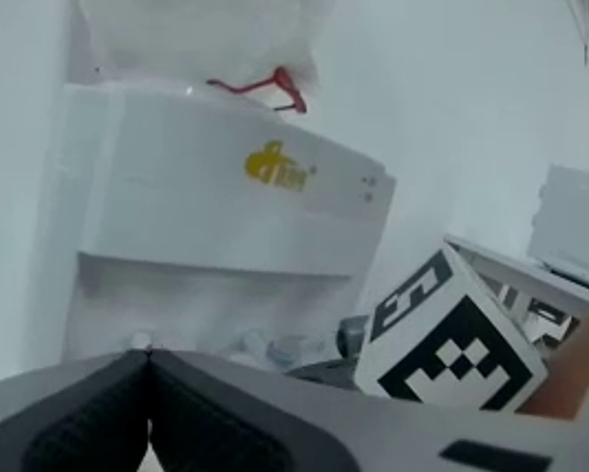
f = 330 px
The dispenser located at (210, 204) is at a depth of 22 centimetres.
The distance from the camera to point (148, 323) is 26 centimetres.
Point (67, 78) and the dispenser located at (210, 204) sit about 32 centimetres from each other.
Looking through the camera, point (413, 111) is about 82 centimetres away.
The distance from the camera to point (151, 336) is 27 centimetres.
